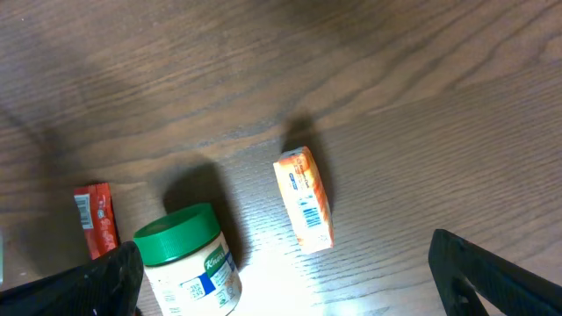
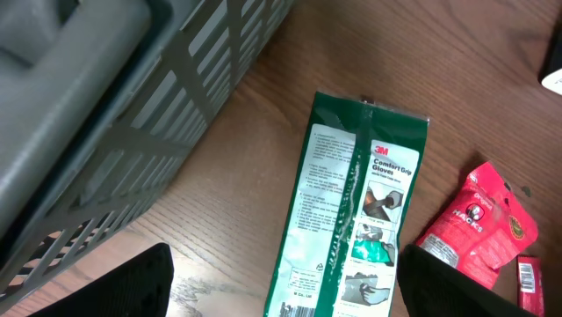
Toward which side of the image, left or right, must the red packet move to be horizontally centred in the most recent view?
left
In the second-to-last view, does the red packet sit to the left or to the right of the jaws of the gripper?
left
